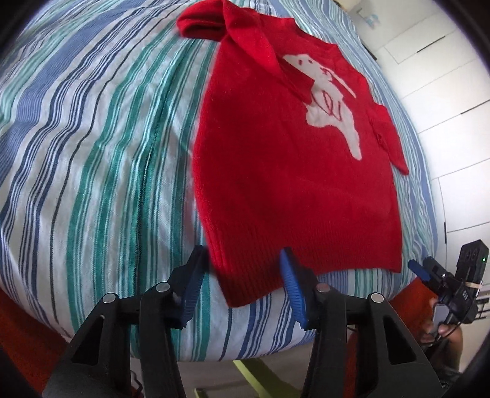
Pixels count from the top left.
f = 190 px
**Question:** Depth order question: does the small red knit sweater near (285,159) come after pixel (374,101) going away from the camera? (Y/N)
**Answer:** N

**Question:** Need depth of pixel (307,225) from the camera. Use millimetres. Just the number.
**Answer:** 154

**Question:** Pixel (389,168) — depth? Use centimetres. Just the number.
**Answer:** 28.4

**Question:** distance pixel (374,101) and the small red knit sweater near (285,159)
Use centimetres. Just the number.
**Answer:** 42.6

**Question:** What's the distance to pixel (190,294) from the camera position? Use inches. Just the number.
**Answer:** 3.1

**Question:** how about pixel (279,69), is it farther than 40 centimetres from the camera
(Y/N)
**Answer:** N

